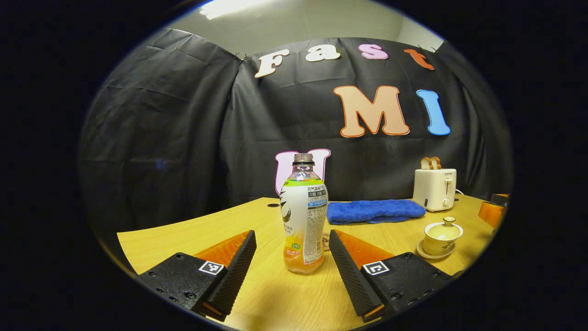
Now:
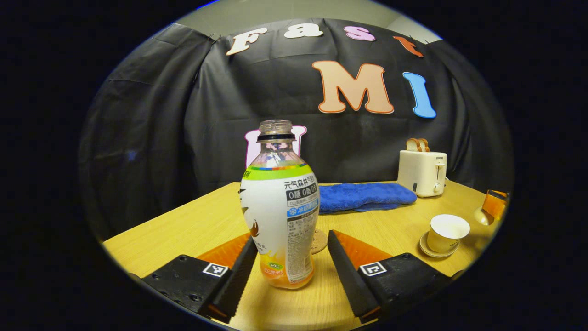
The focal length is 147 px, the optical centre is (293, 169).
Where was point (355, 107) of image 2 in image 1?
[374, 131]
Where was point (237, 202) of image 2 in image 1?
[267, 214]
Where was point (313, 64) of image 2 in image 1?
[334, 90]
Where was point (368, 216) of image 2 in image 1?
[378, 227]
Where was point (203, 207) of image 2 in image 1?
[235, 215]
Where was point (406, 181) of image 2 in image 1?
[419, 198]
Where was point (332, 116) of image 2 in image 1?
[353, 140]
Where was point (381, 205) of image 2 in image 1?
[391, 218]
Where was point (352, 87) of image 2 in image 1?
[370, 111]
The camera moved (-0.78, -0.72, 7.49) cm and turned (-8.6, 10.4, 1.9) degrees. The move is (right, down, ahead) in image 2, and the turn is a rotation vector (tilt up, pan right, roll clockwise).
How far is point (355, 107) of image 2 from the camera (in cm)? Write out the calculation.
Match in image 1: (374, 131)
Lens distortion: too large to triangulate
Depth ≈ 53.3 cm
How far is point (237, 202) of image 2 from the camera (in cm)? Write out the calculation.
Match in image 1: (267, 214)
Lens distortion: too large to triangulate
Depth ≈ 42.4 cm
